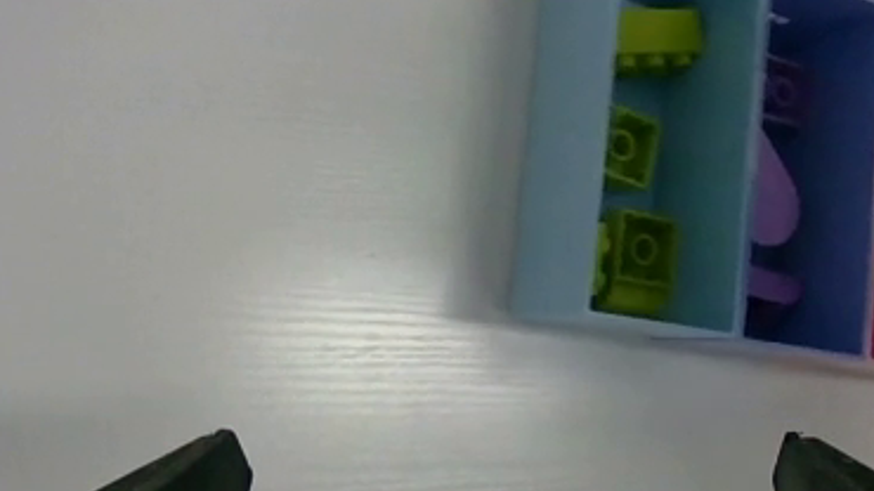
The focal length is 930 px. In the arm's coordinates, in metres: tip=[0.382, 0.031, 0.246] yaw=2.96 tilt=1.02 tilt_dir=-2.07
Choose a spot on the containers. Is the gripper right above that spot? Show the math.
Containers: at (546, 131)
Spot straight below the gripper: (257, 431)
Offset right in the image ≈ 0.114 m
Offset up in the image ≈ 0.126 m
Image right, in the arm's axes = (cos(yaw), sin(yaw)) = (cos(2.96), sin(2.96)) = (-0.984, 0.181)
Image up, in the arm's axes = (-sin(yaw), cos(yaw)) = (-0.181, -0.984)
Move = offset right × image right + offset up × image up = 0.114 × (-0.984, 0.181) + 0.126 × (-0.181, -0.984) = (-0.135, -0.103) m
Target = tip + move = (0.382, 0.031) + (-0.135, -0.103) = (0.247, -0.072) m
Length of the move = √((-0.135)² + (-0.103)²) = 0.170 m
Lined up (within 0.02 m)? 0.170 ≥ 0.02, so no
